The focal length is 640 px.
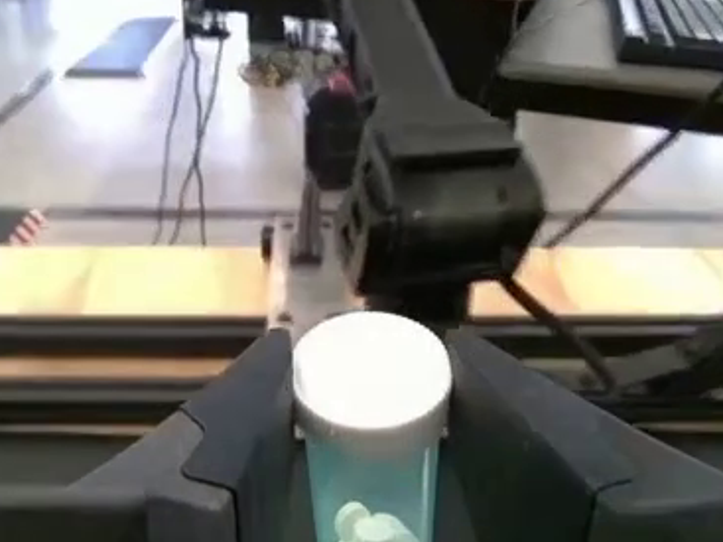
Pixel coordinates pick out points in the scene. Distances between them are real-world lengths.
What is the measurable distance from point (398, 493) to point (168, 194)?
7.557 ft

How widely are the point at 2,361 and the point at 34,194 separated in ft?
6.959

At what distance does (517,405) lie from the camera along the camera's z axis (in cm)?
7.8

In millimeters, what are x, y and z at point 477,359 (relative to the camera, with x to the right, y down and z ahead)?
(16, 13, 92)

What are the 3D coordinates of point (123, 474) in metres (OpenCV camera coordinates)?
(-0.023, 0.020, 0.060)

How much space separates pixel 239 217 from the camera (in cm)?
213.9

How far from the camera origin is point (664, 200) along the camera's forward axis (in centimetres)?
237.7

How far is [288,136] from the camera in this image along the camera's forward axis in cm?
275.3

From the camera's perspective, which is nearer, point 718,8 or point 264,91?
point 718,8

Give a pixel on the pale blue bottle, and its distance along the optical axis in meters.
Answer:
(365,468), 0.096 meters

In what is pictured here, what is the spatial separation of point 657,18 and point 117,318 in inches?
26.18

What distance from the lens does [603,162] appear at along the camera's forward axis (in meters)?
2.570

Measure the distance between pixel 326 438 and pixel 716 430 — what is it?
12.54 inches

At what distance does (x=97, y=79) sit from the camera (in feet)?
10.743

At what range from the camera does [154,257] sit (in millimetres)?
459

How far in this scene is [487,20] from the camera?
2.269ft

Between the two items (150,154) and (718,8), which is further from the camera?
(150,154)

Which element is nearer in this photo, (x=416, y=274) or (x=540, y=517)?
(x=540, y=517)
